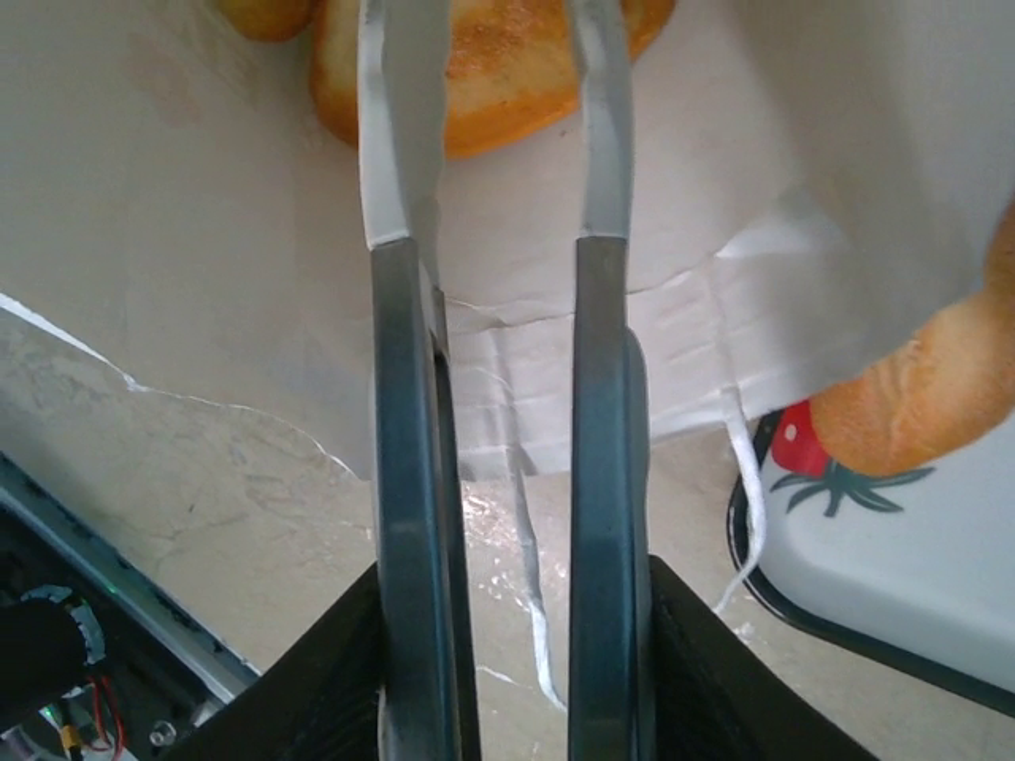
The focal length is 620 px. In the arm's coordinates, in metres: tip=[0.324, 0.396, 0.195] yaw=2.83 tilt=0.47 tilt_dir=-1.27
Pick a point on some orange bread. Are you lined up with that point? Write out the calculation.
Orange bread: pixel (931, 397)
Where the gripper would land: (517, 588)
Error right in the image ~ 0.097 m
Error up in the image ~ 0.015 m
Image right, in the arm's axes = (cos(yaw), sin(yaw)) = (cos(2.83), sin(2.83)) = (-0.952, 0.307)
Image up, in the arm's axes = (-sin(yaw), cos(yaw)) = (-0.307, -0.952)
Move = error right * image right + error up * image up = 0.097 * (-0.952, 0.307) + 0.015 * (-0.307, -0.952) = (-0.097, 0.015) m
Target = tip + move = (0.324, 0.396) + (-0.097, 0.015) = (0.227, 0.411) m
Distance to move = sqrt((-0.097)**2 + 0.015**2) = 0.098 m
Lined up (within 0.02 m)? 0.098 >= 0.02, so no
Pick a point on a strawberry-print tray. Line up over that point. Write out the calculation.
Strawberry-print tray: pixel (893, 566)
Where the gripper would land: (517, 588)
Error right in the image ~ 0.101 m
Error up in the image ~ -0.059 m (measured parallel to the ground, though from here the point appears above the landing spot)
Image right, in the arm's axes = (cos(yaw), sin(yaw)) = (cos(2.83), sin(2.83)) = (-0.952, 0.307)
Image up, in the arm's axes = (-sin(yaw), cos(yaw)) = (-0.307, -0.952)
Move = error right * image right + error up * image up = 0.101 * (-0.952, 0.307) + (-0.059) * (-0.307, -0.952) = (-0.078, 0.087) m
Target = tip + move = (0.324, 0.396) + (-0.078, 0.087) = (0.246, 0.483) m
Distance to move = sqrt((-0.078)**2 + 0.087**2) = 0.117 m
Lined up already (within 0.02 m)? 0.117 >= 0.02, so no
